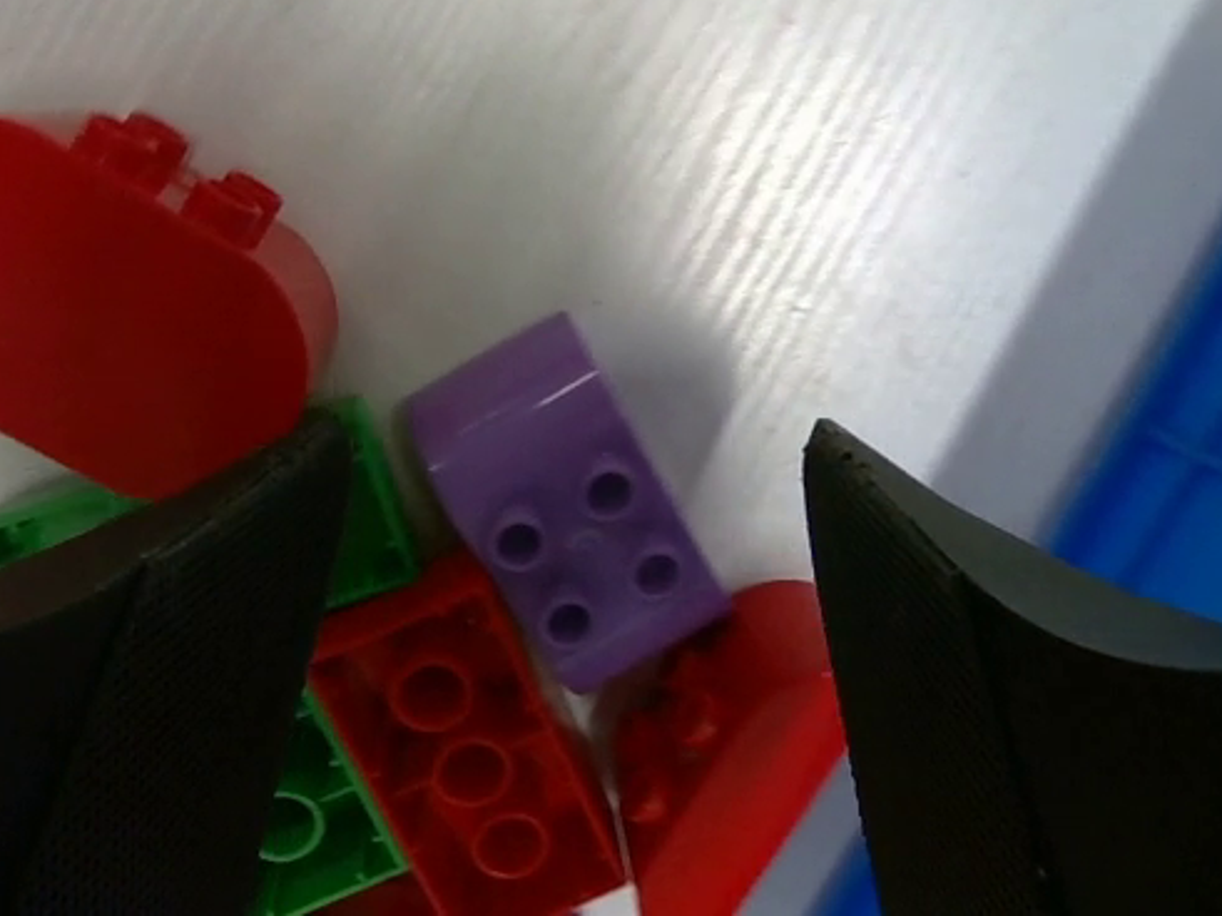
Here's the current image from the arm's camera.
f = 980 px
- What is the longest dimension of the purple rectangular brick at (548, 486)?
- approx. 2.3in
- Would the purple rectangular brick at (548, 486) make it through a 0.67in-wide passage? Return a boolean.
- false
